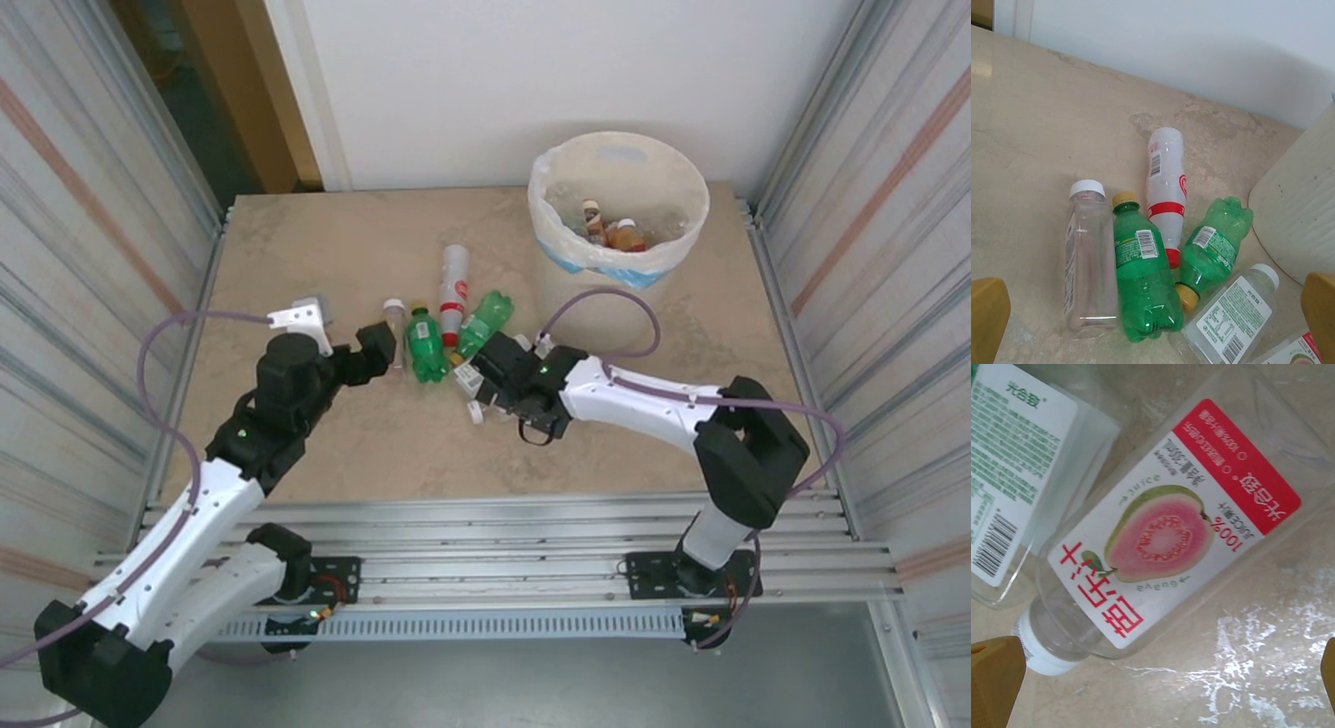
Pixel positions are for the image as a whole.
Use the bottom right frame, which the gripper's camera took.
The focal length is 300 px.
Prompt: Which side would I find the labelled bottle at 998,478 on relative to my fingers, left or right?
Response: Left

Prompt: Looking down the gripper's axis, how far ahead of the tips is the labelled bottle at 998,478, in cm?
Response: Approx. 6.3 cm

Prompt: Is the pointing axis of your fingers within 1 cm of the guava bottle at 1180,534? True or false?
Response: False

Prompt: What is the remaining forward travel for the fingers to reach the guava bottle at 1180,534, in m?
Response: Approx. 0.031 m

